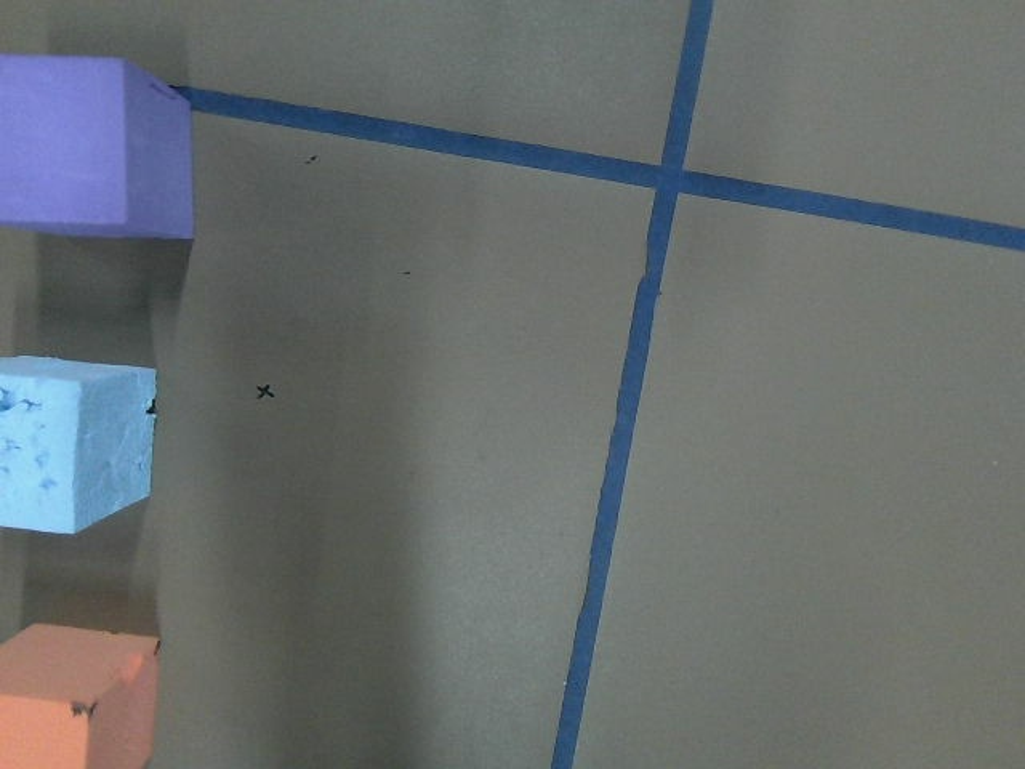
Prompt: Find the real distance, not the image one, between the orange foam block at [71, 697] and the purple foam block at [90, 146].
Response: Approximately 0.21 m

